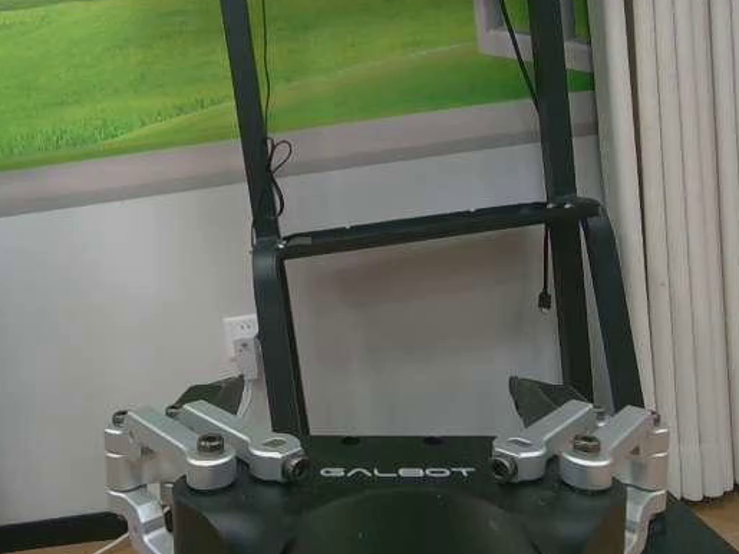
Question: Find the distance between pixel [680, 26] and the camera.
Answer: 91.4 cm

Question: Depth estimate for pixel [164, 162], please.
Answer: 104.8 cm

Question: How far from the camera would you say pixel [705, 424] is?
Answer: 101.5 cm

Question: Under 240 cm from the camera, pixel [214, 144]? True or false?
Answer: true

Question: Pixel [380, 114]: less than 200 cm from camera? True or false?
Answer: true

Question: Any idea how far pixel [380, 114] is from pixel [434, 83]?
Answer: 11.5 cm

